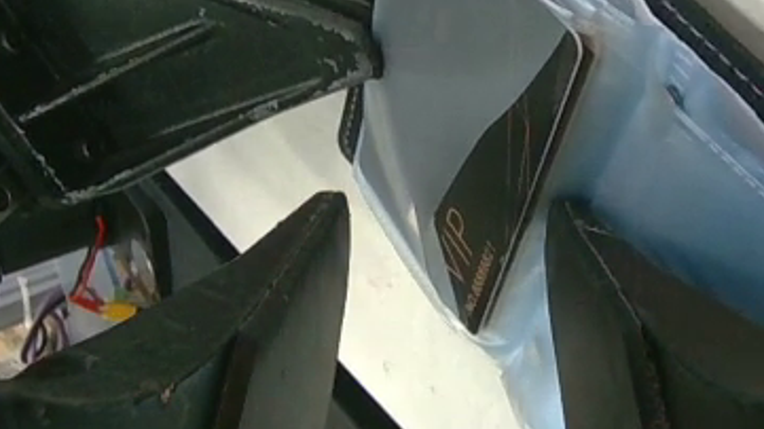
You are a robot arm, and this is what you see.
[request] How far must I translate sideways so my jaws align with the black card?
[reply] 0.7 centimeters right
